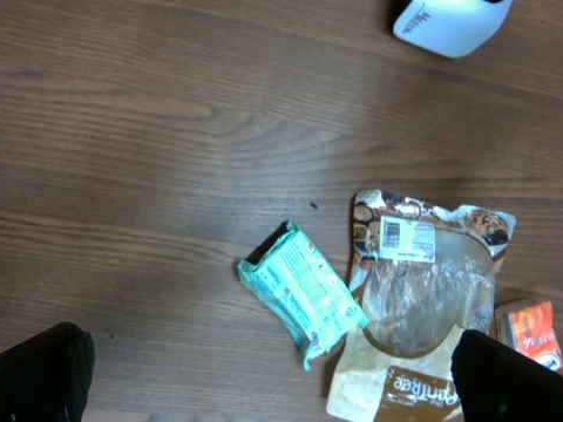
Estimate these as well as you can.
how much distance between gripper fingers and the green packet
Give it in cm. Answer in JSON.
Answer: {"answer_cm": 24.6}
